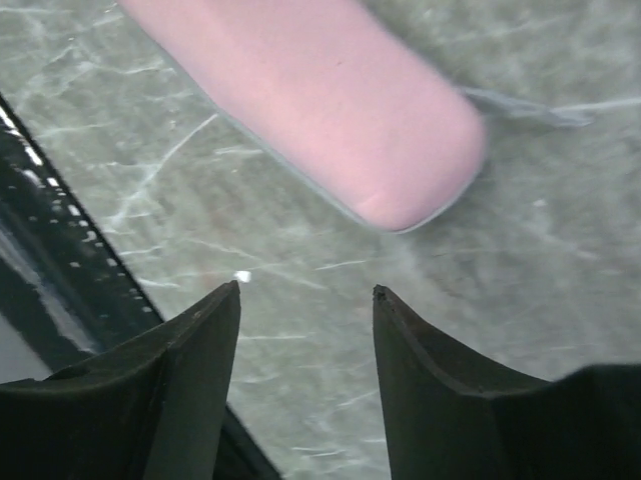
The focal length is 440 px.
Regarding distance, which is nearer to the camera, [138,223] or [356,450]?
[138,223]

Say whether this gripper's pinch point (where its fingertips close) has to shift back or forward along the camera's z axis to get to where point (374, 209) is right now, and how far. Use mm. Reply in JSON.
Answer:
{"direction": "forward", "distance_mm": 38}

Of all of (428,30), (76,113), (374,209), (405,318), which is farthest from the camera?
(76,113)

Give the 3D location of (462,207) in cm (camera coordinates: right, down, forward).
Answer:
(8.0, -1.8, 24.4)

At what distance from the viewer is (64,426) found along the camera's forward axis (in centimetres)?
5.0

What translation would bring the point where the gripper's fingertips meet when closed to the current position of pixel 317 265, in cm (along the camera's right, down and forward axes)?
(0.4, -0.2, 12.4)

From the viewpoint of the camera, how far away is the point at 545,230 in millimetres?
240

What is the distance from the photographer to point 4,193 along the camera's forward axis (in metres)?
0.29

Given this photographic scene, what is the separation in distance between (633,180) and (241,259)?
0.23 m

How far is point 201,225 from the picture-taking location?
0.911 feet

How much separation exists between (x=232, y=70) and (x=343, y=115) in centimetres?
5.2

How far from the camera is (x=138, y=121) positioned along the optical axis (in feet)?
0.85

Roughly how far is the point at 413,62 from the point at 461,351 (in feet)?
0.43

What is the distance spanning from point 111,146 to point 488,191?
0.744ft

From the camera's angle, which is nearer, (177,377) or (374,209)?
(177,377)

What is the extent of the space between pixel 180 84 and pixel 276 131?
0.09 m

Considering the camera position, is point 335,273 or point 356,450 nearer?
point 335,273

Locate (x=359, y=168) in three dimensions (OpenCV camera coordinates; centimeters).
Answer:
(1.6, -3.0, 18.3)

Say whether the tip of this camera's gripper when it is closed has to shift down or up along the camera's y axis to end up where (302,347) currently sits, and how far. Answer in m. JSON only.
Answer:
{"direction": "down", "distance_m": 0.055}

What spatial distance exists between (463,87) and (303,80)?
3.55 inches

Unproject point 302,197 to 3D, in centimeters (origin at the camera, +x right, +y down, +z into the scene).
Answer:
(-1.0, -2.5, 25.9)

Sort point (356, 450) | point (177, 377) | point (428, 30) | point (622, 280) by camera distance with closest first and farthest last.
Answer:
point (177, 377)
point (428, 30)
point (622, 280)
point (356, 450)

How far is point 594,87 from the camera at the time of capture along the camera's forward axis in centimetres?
21.2

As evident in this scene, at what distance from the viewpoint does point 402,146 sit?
0.18 meters

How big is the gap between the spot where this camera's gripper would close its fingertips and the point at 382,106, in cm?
8.5

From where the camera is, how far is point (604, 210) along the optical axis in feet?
0.76

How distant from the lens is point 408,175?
182 millimetres
